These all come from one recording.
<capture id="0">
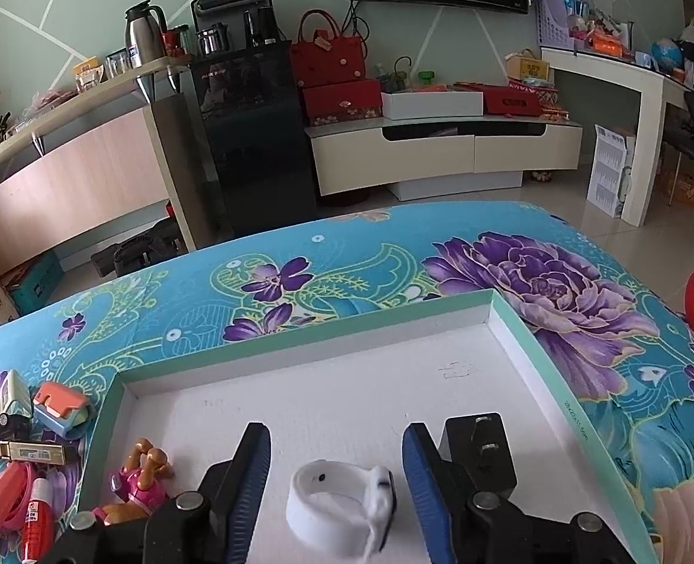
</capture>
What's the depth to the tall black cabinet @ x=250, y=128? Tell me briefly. Approximately 1121 millimetres.
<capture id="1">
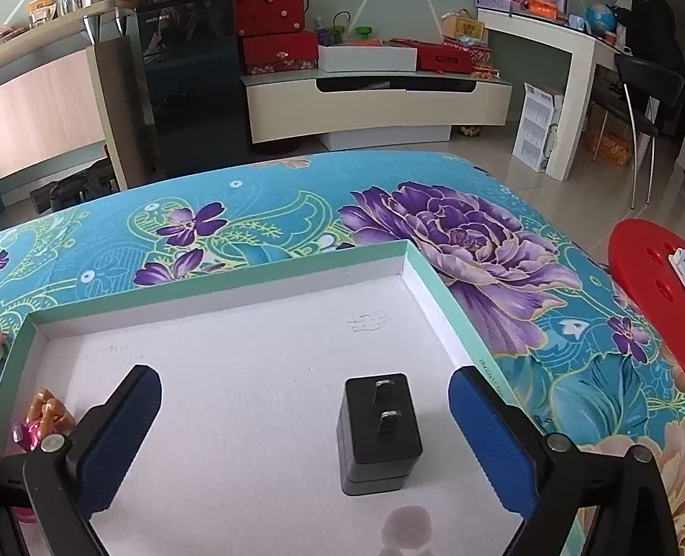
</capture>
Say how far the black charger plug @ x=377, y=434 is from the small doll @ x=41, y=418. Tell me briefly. Just about 186 millimetres.
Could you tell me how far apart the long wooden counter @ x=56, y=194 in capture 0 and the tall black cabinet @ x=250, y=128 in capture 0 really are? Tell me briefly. They're about 887 millimetres apart.
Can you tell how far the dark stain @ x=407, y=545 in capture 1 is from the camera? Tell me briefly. It's 129 millimetres away.
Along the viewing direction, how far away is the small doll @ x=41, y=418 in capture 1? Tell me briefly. It's roughly 133 millimetres from the lens.
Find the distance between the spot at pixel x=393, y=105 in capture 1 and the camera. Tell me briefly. 1330 millimetres, roughly.
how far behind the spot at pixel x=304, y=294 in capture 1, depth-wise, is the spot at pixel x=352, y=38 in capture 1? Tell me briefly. The spot at pixel x=352, y=38 in capture 1 is farther by 1140 millimetres.
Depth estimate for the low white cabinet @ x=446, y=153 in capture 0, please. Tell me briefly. About 1363 millimetres.
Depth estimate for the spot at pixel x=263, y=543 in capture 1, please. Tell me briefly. It's about 127 millimetres away.
